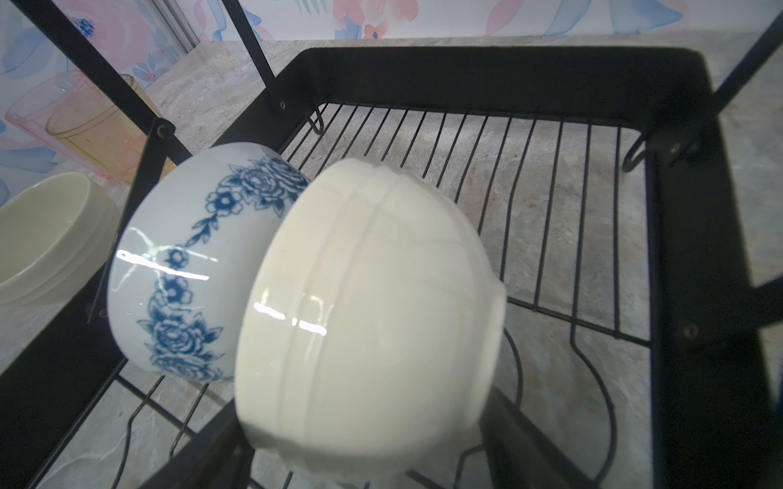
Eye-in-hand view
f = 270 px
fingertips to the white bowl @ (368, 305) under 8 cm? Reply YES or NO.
YES

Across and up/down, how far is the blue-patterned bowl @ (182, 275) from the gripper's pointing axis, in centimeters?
left: 6.2 cm, up: 3.7 cm

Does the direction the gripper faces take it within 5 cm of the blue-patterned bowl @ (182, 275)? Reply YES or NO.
NO

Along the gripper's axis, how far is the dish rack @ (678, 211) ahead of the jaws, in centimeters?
6.7 cm

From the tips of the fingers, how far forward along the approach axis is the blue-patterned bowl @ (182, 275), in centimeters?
1.8 cm

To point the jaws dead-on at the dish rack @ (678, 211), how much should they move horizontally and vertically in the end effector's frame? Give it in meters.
right: 0.158 m, up: 0.039 m

